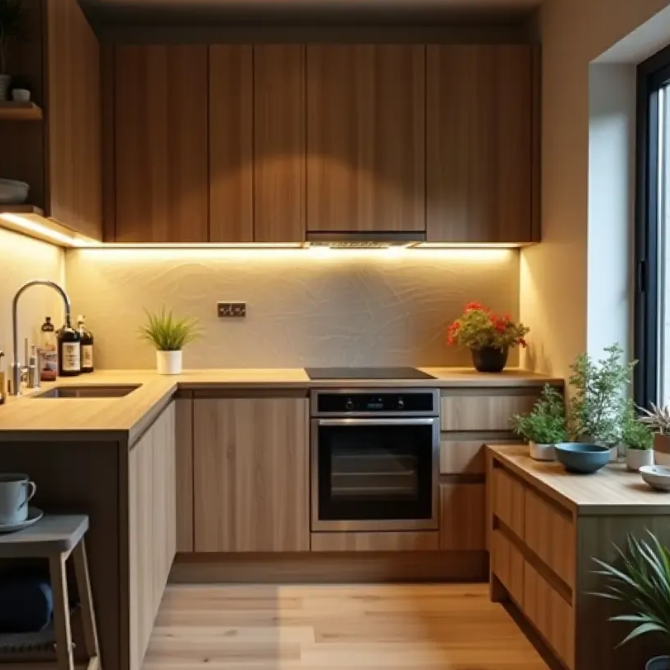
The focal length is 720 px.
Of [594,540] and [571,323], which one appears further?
[571,323]

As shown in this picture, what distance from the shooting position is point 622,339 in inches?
115

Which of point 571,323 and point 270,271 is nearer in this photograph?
point 571,323

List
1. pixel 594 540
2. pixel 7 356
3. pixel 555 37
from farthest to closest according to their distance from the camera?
pixel 555 37
pixel 7 356
pixel 594 540

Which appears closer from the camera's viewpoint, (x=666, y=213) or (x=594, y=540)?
(x=594, y=540)

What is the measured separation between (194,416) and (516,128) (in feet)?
6.49

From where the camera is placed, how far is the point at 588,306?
290 centimetres

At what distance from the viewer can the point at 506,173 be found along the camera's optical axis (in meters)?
3.40

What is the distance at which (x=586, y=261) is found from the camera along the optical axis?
2.91m

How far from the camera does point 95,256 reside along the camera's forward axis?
3553 mm

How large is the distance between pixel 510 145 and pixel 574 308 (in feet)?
2.87

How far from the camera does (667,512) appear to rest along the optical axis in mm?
2112

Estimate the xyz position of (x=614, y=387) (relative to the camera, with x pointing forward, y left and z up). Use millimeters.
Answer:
(2662, -1011, -192)

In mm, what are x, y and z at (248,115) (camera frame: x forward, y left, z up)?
(3275, 395, 997)

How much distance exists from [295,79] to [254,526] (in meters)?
2.00

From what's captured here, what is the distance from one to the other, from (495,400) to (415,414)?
1.17 feet

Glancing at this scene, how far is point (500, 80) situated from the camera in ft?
11.1

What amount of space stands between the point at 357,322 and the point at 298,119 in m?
1.03

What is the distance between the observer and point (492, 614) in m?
2.87

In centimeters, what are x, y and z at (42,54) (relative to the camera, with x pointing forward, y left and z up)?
(235, 96, 92)

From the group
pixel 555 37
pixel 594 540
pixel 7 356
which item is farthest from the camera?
pixel 555 37

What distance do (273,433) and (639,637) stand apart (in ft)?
5.11

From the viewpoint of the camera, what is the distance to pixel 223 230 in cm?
328
